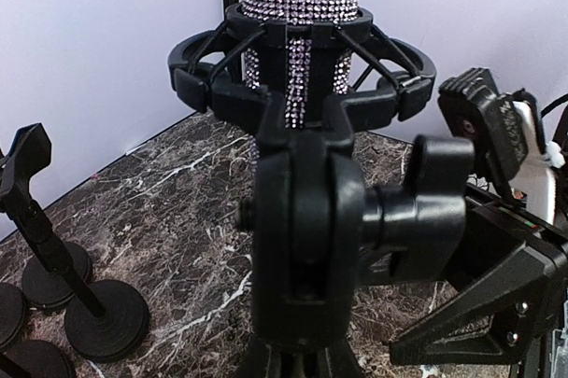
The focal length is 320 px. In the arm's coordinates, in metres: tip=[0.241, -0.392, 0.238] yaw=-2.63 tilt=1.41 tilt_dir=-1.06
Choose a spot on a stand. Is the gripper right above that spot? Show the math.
Stand: pixel (50, 364)
Spot straight below the gripper: (298, 324)
Gap right in the image ≈ -0.256 m
Gap up in the image ≈ 0.015 m, after correcting for the viewing angle (in raw pixels, the point is below the landing spot)
Image right, in the arm's axes = (cos(yaw), sin(yaw)) = (cos(-2.63), sin(-2.63)) = (-0.872, -0.490)
Image up, in the arm's axes = (-sin(yaw), cos(yaw)) = (0.490, -0.872)
Move = gap right * image right + gap up * image up = -0.256 * (-0.872, -0.490) + 0.015 * (0.490, -0.872) = (0.231, 0.112) m
New position = tip + move = (0.241, -0.392) + (0.231, 0.112) = (0.472, -0.280) m
Distance to move = sqrt(0.231^2 + 0.112^2) = 0.257 m
Lined up (within 0.02 m)? 0.257 >= 0.02, so no
